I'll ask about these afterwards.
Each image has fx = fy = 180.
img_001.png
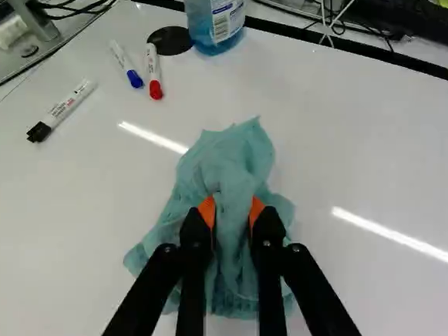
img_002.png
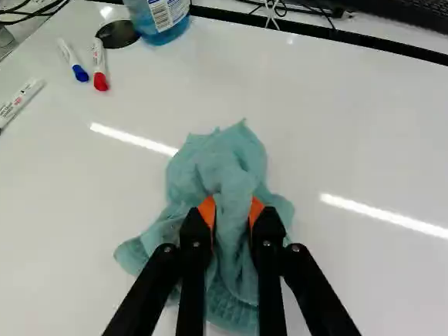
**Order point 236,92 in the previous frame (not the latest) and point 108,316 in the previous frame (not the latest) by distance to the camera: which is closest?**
point 108,316 in the previous frame (not the latest)

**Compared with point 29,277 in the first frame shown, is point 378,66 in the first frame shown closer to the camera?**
no

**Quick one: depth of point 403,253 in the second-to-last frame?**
18 centimeters

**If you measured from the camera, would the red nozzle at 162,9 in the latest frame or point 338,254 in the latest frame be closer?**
point 338,254 in the latest frame

